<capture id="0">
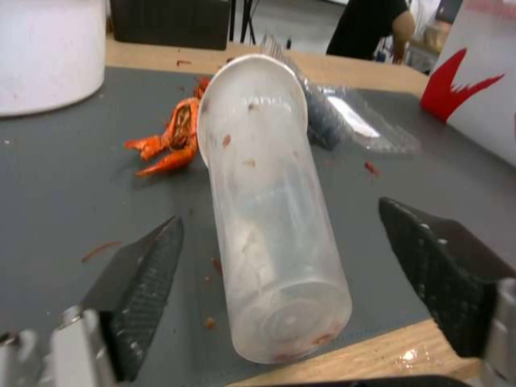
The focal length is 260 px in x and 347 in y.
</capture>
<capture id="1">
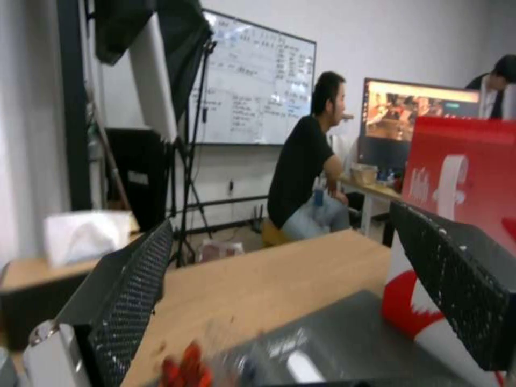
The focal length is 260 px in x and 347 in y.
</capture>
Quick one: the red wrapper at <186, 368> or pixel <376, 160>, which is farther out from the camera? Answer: The farther one is pixel <376, 160>.
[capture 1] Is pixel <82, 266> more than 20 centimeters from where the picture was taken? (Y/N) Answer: Y
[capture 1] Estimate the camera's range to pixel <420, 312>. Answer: Estimated at 44.1 centimeters.
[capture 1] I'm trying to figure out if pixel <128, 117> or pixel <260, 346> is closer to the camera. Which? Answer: Pixel <260, 346>, I think.
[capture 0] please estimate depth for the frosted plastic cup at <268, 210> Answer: That's 11.7 centimeters.
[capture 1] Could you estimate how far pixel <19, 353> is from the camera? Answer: Depth: 37.1 centimeters.
